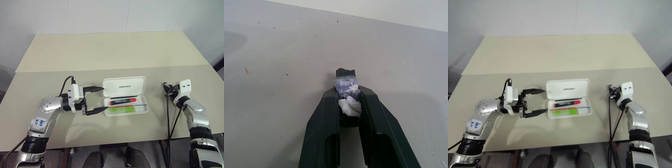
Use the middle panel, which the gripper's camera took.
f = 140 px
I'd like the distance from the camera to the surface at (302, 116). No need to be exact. The camera is 0.09 m from the surface at (302, 116).
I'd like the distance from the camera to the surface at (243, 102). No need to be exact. The camera is 0.10 m from the surface at (243, 102).
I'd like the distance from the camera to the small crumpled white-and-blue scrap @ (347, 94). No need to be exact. The camera is 0.08 m from the small crumpled white-and-blue scrap @ (347, 94).
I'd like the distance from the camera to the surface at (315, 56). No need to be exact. The camera is 0.14 m from the surface at (315, 56).
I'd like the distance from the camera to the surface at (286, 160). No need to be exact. The camera is 0.07 m from the surface at (286, 160).
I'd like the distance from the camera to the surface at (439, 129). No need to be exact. The camera is 0.10 m from the surface at (439, 129).
